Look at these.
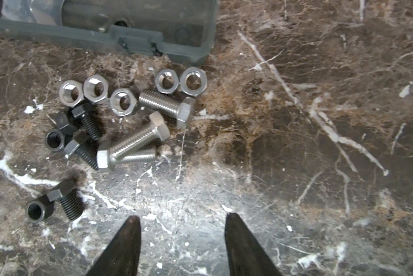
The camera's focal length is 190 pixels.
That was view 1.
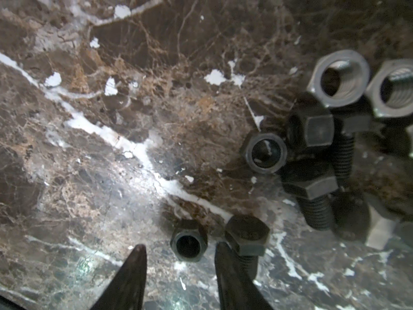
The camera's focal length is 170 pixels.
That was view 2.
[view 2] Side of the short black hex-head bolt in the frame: right.
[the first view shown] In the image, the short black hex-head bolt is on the left.
